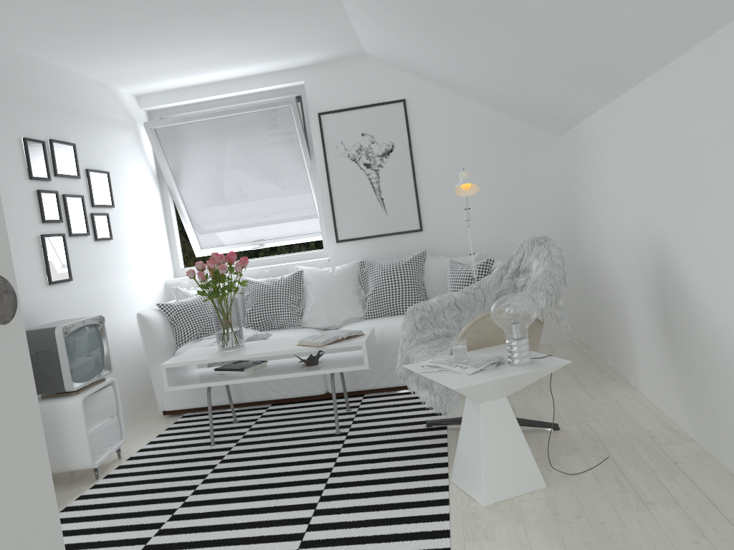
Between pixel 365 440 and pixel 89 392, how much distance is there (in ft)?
4.90

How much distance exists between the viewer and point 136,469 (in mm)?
3471

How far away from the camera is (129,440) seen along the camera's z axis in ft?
13.3

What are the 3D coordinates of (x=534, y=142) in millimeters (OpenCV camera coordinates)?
(1325, -1053, 5032)

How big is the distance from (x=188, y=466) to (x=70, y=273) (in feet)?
5.06

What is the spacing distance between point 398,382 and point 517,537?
206 centimetres

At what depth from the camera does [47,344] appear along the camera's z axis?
129 inches

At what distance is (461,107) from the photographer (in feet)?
16.6

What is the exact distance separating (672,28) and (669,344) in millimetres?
1463

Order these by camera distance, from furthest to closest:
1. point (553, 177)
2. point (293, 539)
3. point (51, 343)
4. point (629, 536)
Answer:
1. point (553, 177)
2. point (51, 343)
3. point (293, 539)
4. point (629, 536)

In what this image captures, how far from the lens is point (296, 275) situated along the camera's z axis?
4.97 meters

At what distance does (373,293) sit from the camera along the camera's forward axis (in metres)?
4.70

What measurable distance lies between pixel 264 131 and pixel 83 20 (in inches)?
75.2

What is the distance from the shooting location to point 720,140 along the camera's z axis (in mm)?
2202

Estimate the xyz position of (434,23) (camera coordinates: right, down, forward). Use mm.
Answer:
(360, -1355, 3419)

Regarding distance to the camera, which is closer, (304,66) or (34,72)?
(34,72)

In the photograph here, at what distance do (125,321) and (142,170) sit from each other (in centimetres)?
135

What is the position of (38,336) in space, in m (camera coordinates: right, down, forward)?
(-1.70, 0.32, 3.29)

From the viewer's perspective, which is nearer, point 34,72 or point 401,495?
point 401,495

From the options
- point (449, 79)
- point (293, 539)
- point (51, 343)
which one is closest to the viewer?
point (293, 539)

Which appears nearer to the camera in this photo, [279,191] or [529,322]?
[529,322]

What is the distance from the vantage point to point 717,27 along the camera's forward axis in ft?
6.86

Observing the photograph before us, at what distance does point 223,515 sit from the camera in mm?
2718
